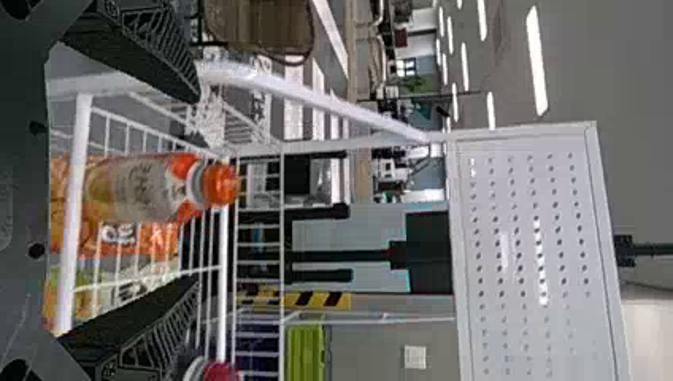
the spot at pixel <484, 357> z-depth: 0.44 meters
distance between the spot at pixel <278, 21> and the spot at pixel <397, 213>: 1.28 meters
the spot at pixel <272, 35> range from camera: 1.80 meters
depth to the spot at pixel <397, 213>: 2.13 meters
farther from lens, the spot at pixel <173, 178> or the spot at pixel <278, 21>: the spot at pixel <278, 21>
